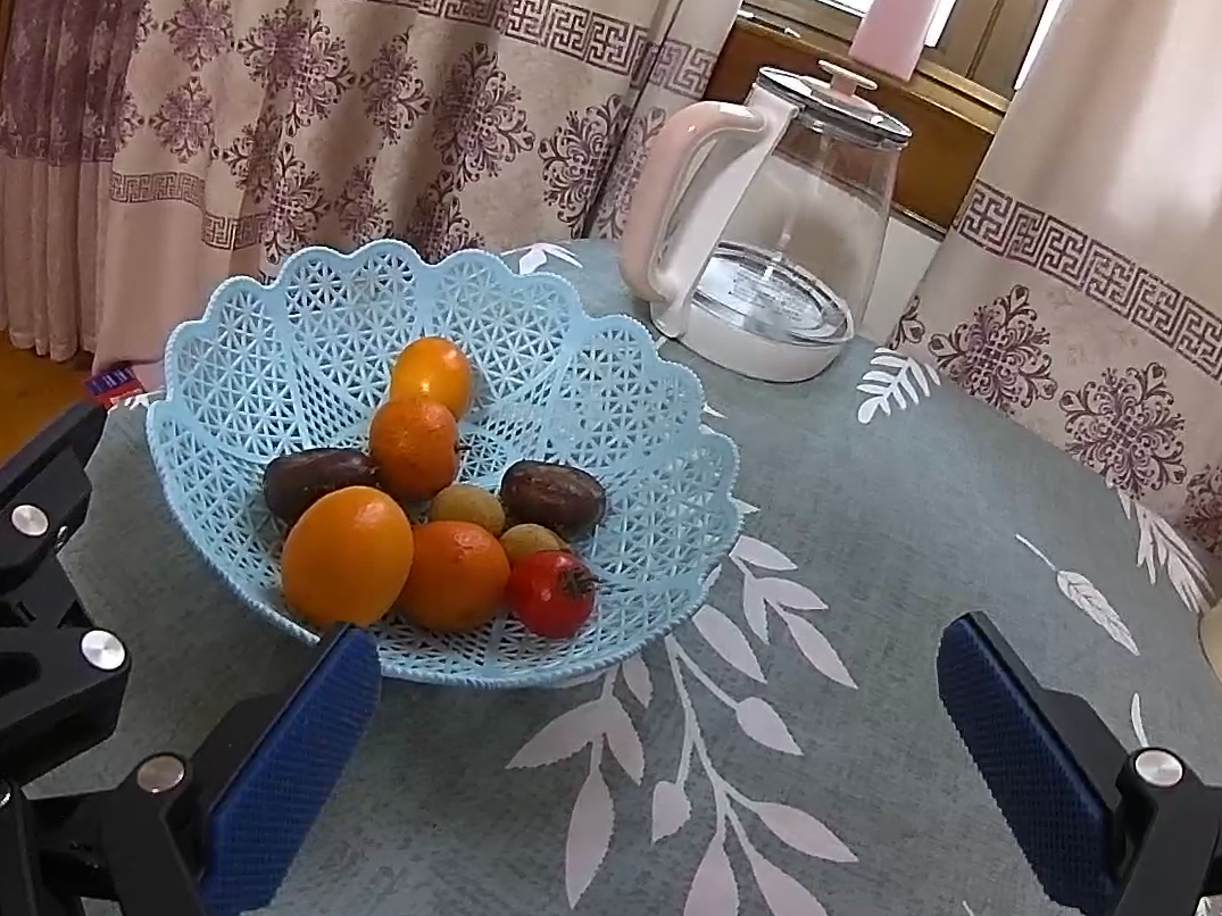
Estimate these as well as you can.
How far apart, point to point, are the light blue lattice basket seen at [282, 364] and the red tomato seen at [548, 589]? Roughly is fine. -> Roughly 15 cm.
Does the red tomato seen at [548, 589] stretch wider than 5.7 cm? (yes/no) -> no
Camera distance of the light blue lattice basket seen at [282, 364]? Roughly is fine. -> The depth is 26 cm.
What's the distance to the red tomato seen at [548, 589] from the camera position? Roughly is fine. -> 21 cm or so.
